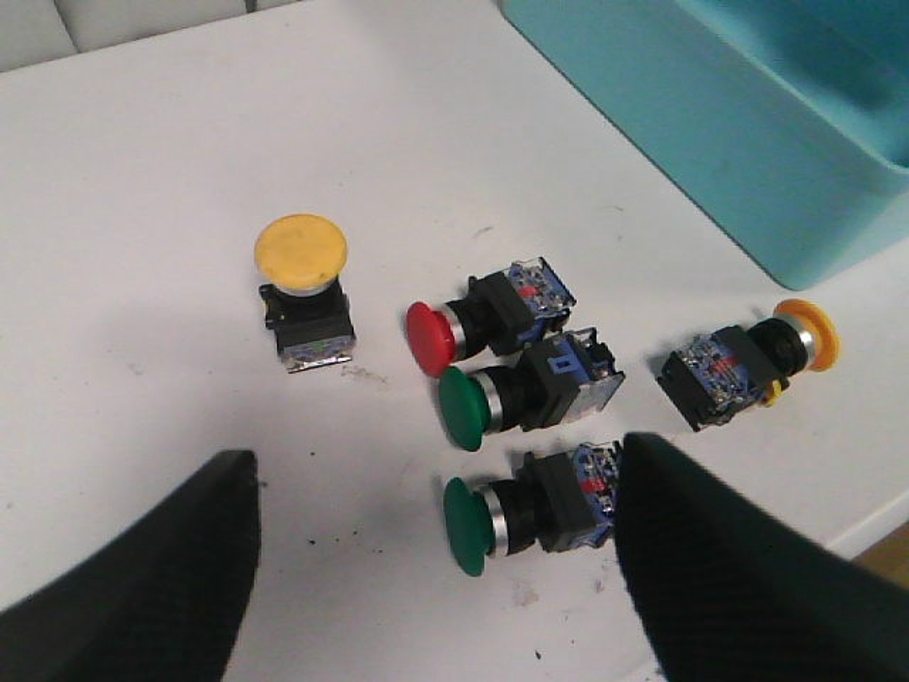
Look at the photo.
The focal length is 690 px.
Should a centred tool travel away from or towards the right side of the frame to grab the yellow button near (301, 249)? away from
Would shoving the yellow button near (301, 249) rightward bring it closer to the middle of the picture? yes
